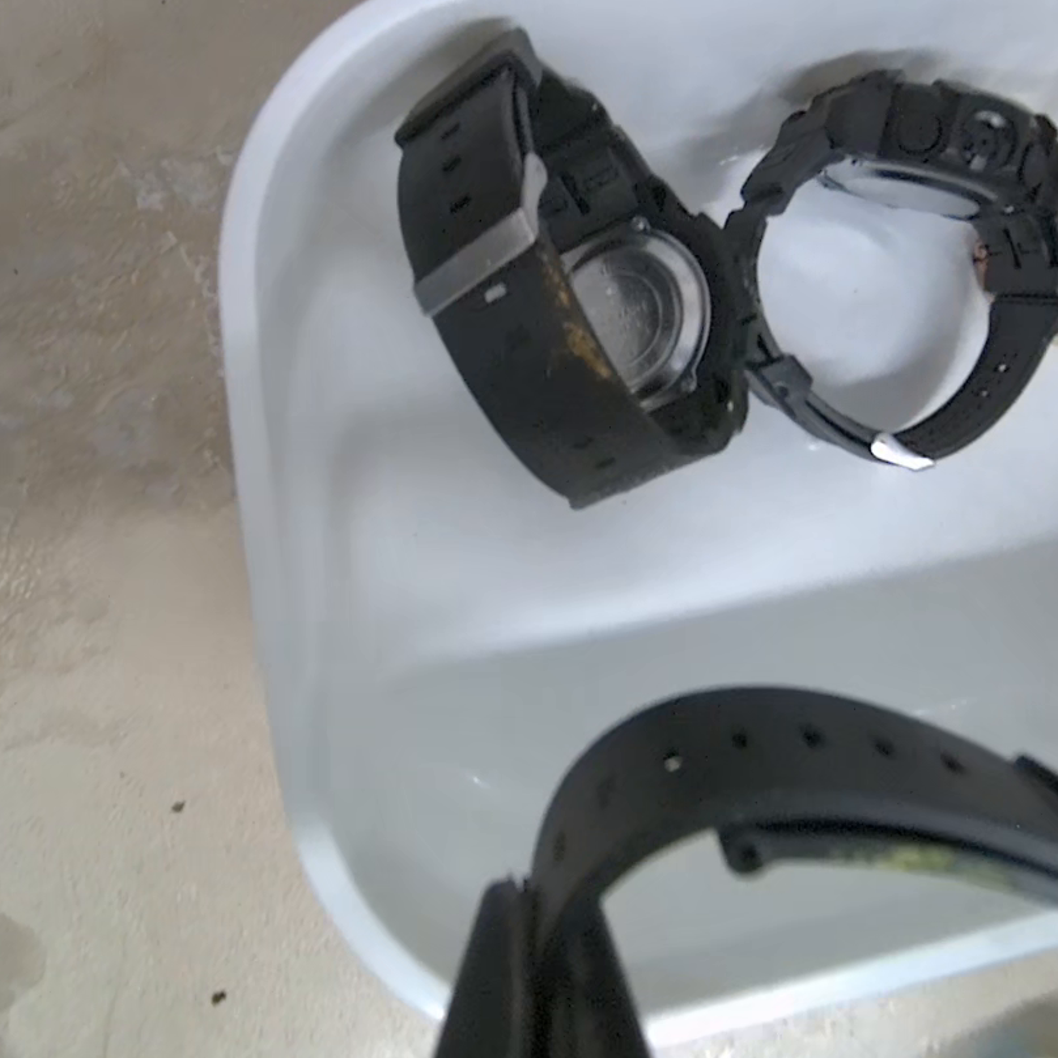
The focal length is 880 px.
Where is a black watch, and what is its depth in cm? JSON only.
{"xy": [955, 152], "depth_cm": 17.0}
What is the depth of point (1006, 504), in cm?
21.5
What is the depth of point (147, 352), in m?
0.194
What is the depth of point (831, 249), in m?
0.213
